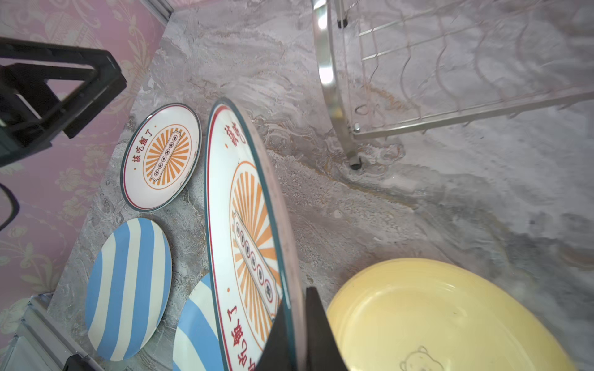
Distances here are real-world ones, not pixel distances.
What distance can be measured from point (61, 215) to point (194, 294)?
1.463 ft

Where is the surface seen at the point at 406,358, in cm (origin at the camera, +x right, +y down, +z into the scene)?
(10.4, 16.1, 20.2)

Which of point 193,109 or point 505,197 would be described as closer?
point 505,197

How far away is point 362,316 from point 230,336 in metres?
0.134

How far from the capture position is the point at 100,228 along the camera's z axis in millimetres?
431

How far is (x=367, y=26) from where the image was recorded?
324 millimetres

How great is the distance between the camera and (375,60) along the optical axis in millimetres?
303

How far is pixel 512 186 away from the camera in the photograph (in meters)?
0.211

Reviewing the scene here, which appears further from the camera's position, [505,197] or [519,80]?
[519,80]

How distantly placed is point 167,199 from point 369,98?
358mm

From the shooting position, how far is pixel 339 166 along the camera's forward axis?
281 mm

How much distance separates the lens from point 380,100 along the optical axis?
28.5cm

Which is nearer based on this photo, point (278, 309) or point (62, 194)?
point (278, 309)

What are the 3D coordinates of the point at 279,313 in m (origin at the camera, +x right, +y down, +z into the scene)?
(-0.007, 0.044, 0.074)

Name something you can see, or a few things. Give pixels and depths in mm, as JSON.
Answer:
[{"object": "dish rack", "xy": [325, 73], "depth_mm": 157}, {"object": "gripped sunburst plate", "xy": [251, 224], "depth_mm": 154}]

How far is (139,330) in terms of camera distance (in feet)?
1.057

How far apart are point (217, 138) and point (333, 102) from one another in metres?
0.100

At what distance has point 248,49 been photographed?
0.408 meters
